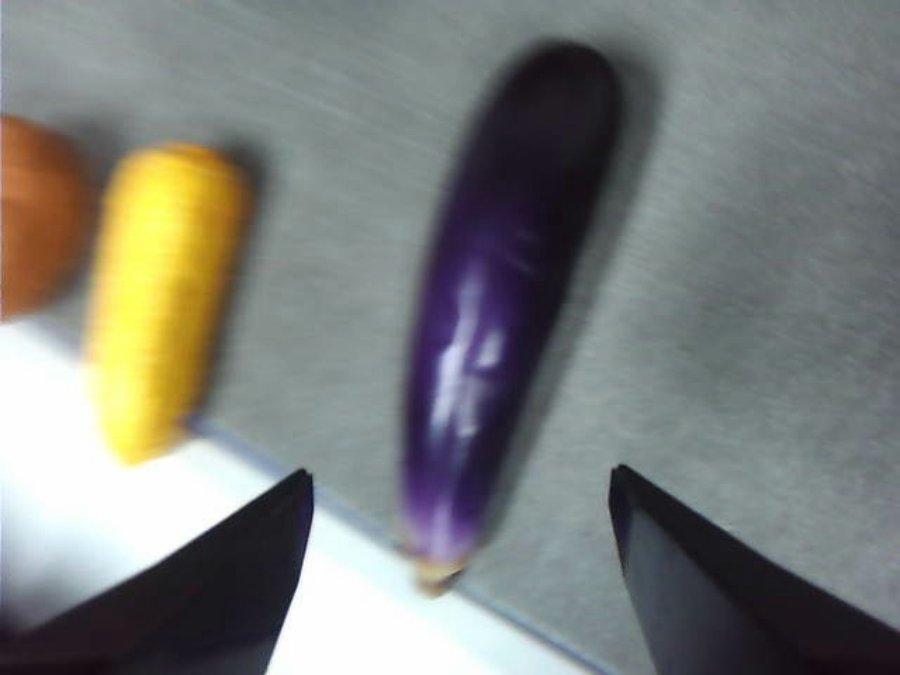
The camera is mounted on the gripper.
Relative to my fingers, the long glossy eggplant at (499, 303) is on my right.
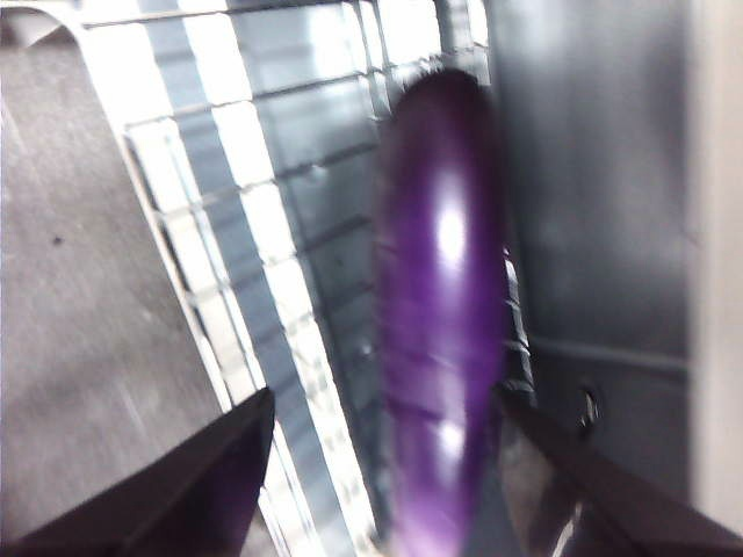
Relative to my fingers, the eggplant at (441, 326) is on my right.
